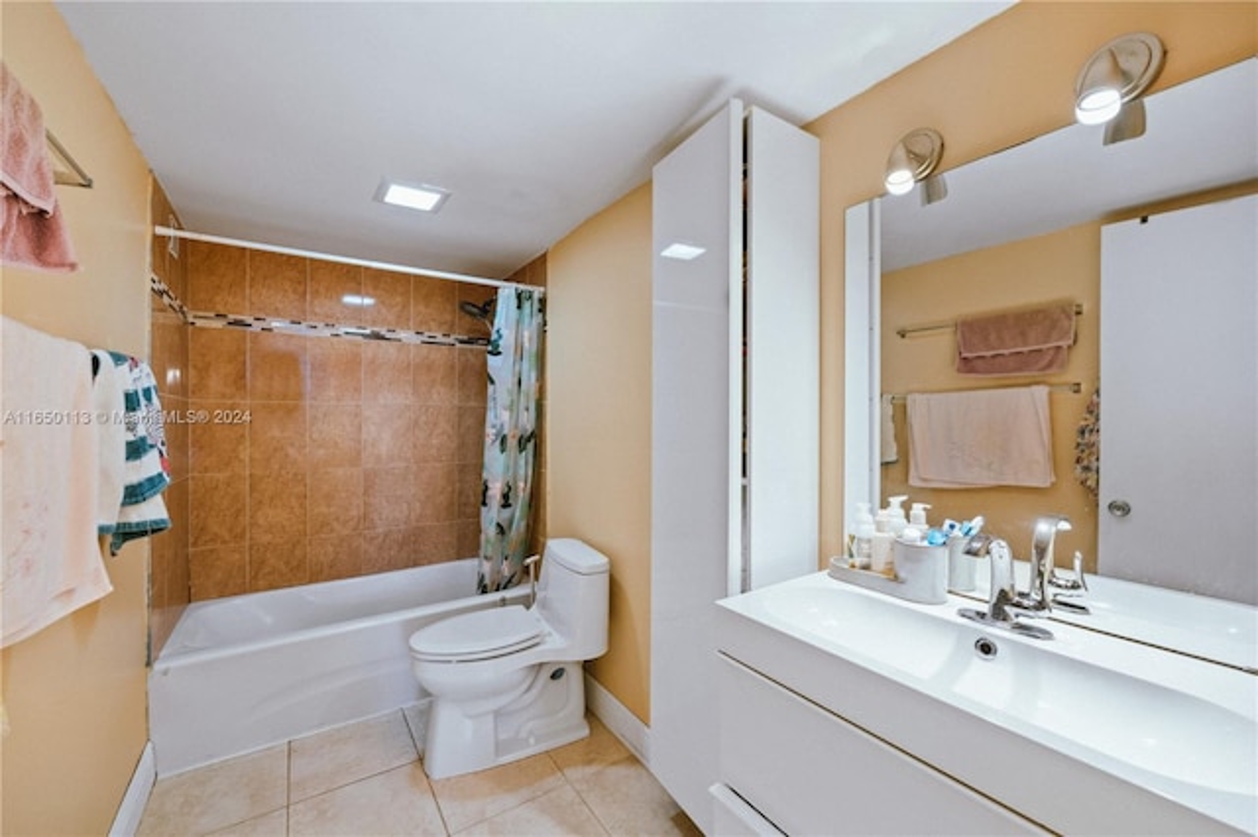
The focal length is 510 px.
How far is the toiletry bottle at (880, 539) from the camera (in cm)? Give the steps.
Opposite edges: (883, 509), (880, 574)
Physical size ~ 17.4 cm
Size in pixels = sqrt((883 - 880)**2 + (574 - 509)**2) = 65 px
Depth = focal length * physical size / size in pixels = 510 * 17.4 / 65 = 136.5 cm
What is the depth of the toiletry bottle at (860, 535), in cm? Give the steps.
Opposite edges: (866, 503), (857, 568)
Physical size ~ 17.8 cm
Size in pixels = sqrt((866 - 857)**2 + (568 - 503)**2) = 66 px
Depth = focal length * physical size / size in pixels = 510 * 17.8 / 66 = 137.5 cm
